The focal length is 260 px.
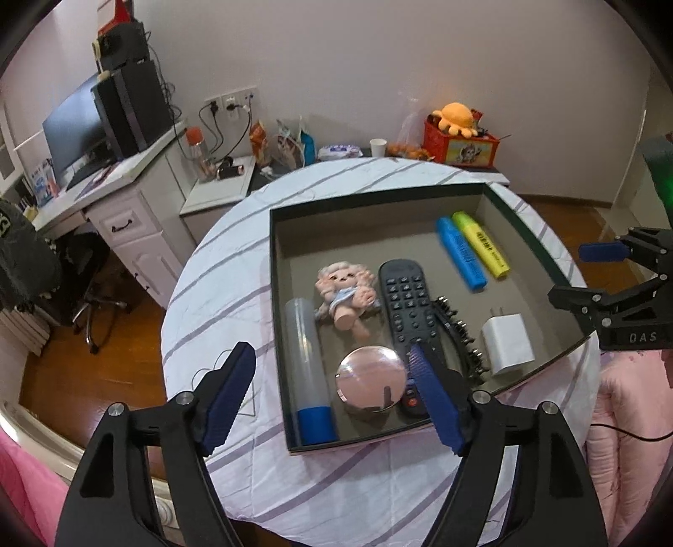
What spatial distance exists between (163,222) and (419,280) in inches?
35.78

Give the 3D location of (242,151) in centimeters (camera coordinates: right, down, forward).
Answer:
(-42.1, -60.1, 109.7)

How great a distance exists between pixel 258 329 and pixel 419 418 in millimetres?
168

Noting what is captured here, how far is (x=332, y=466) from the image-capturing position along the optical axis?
0.16 m

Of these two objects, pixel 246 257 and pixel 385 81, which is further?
pixel 385 81

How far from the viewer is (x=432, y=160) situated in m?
1.06

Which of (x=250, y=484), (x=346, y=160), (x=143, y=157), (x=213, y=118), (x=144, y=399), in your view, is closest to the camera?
(x=250, y=484)

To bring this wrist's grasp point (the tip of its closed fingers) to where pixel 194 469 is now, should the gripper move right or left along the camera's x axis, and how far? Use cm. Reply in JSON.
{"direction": "left", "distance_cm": 3.3}

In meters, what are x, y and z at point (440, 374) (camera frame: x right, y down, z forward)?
(0.040, 0.035, 0.083)

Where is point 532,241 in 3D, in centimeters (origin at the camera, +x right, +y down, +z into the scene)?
(22.4, -3.9, 22.1)

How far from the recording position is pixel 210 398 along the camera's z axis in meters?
0.07

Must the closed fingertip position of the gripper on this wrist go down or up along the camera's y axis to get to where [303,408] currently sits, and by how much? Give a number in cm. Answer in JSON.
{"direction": "down", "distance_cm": 6.1}

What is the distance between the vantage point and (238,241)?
1.065 ft

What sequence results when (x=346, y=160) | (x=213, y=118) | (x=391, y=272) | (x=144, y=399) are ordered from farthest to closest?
(x=213, y=118), (x=144, y=399), (x=346, y=160), (x=391, y=272)

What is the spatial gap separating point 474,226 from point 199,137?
3.470 feet

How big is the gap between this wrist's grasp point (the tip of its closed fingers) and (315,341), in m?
0.09

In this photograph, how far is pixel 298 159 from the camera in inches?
40.51

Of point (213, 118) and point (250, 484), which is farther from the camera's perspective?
point (213, 118)

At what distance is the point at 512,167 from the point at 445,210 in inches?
59.72

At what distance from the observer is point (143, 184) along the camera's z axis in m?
0.66

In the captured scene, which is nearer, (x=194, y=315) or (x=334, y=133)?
(x=194, y=315)

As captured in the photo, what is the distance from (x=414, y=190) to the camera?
281 mm

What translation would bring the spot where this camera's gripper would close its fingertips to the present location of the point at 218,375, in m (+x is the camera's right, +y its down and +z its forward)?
(-0.039, 0.001, -0.049)

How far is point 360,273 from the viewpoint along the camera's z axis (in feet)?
0.70

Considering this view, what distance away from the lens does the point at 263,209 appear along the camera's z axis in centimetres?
36.4

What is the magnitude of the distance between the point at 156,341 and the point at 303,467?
47.35 inches

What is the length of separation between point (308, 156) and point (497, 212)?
2.978 ft
